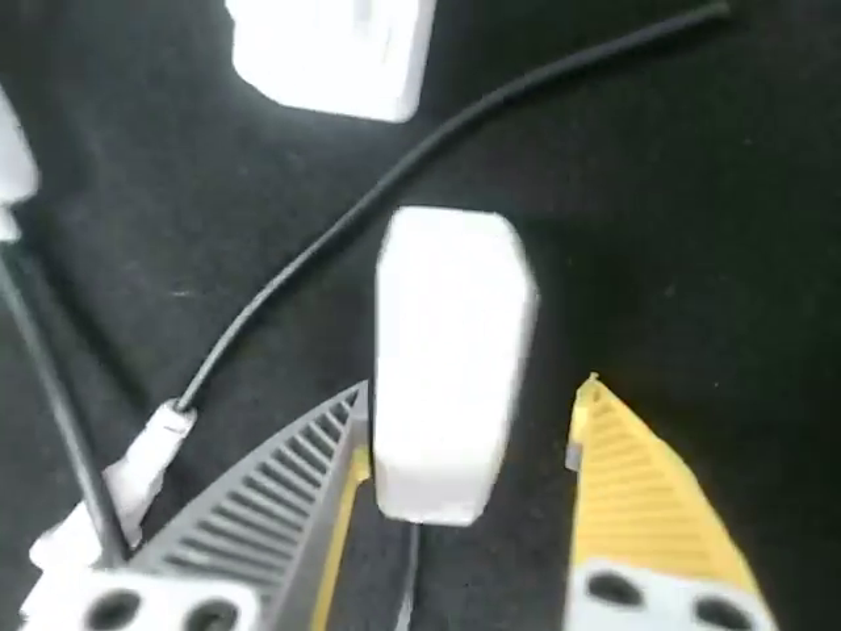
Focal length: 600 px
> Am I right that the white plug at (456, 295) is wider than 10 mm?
yes
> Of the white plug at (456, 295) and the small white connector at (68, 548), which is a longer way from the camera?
the small white connector
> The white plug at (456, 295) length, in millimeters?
58 mm
